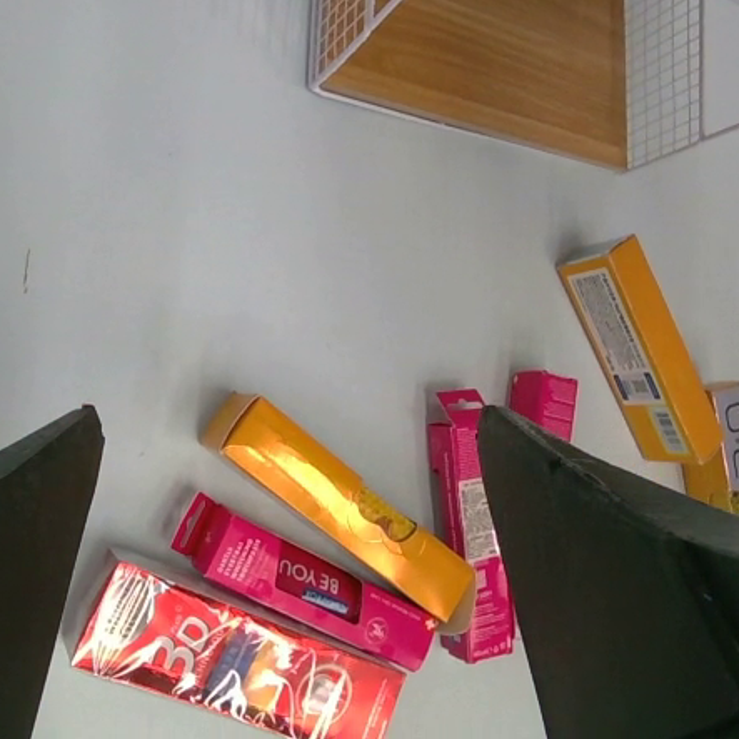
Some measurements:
<question>Is the pink carton at 234,552 too wide to be grasped by fingers that can open only to 58 mm?</question>
<answer>no</answer>
<question>To reach the pink carton at 234,552, does the orange carton at 613,289 need to go left or right, judging by the image?</question>
<answer>left</answer>
<question>What vertical direction in the picture is the orange carton at 613,289 from the pink carton at 234,552, up or down?</question>
<answer>up</answer>
